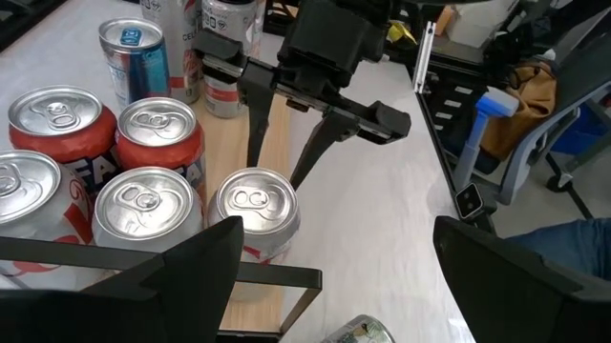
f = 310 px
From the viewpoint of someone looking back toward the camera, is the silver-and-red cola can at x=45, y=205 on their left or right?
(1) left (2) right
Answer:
2
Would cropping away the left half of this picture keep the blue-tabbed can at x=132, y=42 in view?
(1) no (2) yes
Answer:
1
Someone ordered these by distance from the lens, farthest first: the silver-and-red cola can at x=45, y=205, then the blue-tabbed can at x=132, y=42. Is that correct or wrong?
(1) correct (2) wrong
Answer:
2
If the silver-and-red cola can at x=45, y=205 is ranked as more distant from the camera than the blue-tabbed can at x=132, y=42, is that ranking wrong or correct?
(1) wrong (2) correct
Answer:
1
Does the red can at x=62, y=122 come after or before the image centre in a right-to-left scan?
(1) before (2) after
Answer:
2
